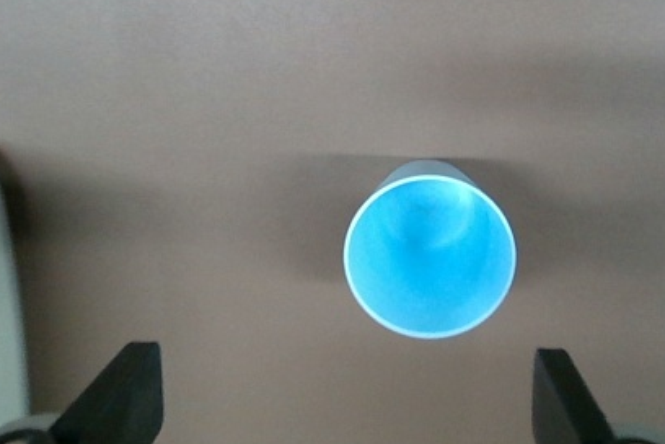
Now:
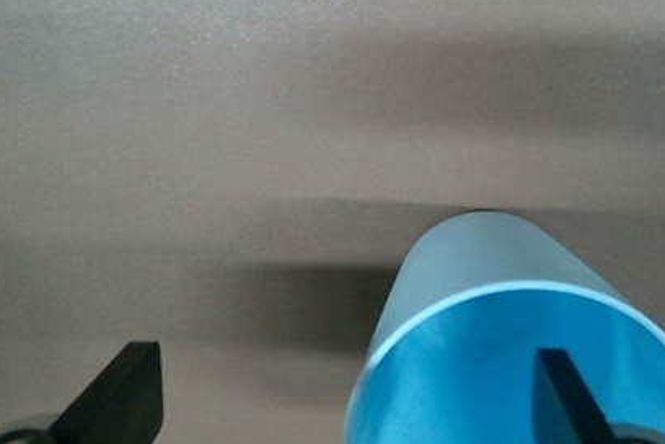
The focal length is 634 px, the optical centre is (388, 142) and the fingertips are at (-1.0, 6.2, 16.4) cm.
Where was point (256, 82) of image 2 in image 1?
[294, 87]
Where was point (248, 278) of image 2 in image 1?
[289, 204]
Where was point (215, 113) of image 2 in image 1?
[270, 105]
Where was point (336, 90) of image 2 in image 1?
[339, 91]
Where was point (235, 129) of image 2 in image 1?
[281, 114]
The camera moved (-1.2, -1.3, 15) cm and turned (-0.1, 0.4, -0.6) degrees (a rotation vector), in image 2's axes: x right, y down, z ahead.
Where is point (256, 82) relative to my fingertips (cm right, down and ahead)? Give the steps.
Match in image 1: (294, 87)
Lens distortion: small
Without the rotation = (294, 87) rotated by (0.1, -0.4, 0.6) degrees = (290, 85)
Disparity in x = 290 - 256 = 34 px
Pixels from centre = 290 - 388 = -98 px
Depth = (focal length * move right - pixels from centre * move ahead) / disparity = (634 * (-1.2) - (-98) * 15) / 34 = (-760.8 - (-1470)) / 34 = 709.2 / 34 = 20.9 cm
Right of the camera = (x - centre x) * depth / focal length = (256 - 388) * 20.9 / 634 = -4.4 cm
Down from the camera = (y - centre y) * depth / focal length = (82 - 142) * 20.9 / 634 = -2.0 cm
From the fingertips = (right, down, depth) - fingertips = (-4.4, -2.0, 20.9) - (-1.0, 6.2, 16.4) = (-3.4, -8.2, 4.5) cm
Between the fingers? no
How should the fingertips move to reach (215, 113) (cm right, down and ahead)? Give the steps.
Match in image 1: (270, 105)
Lens distortion: small
Without the rotation = (270, 105) rotated by (0.1, -0.4, 0.6) degrees = (266, 103)
Disparity in x = 266 - 215 = 51 px
Pixels from centre = 266 - 388 = -122 px
Depth = (focal length * move right - pixels from centre * move ahead) / disparity = (634 * (-1.2) - (-122) * 15) / 51 = (-760.8 - (-1830)) / 51 = 1069.2 / 51 = 21.0 cm
Right of the camera = (x - centre x) * depth / focal length = (215 - 388) * 21.0 / 634 = -5.7 cm
Down from the camera = (y - centre y) * depth / focal length = (113 - 142) * 21.0 / 634 = -1.0 cm
From the fingertips = (right, down, depth) - fingertips = (-5.7, -1.0, 21.0) - (-1.0, 6.2, 16.4) = (-4.7, -7.2, 4.6) cm
Between the fingers? no
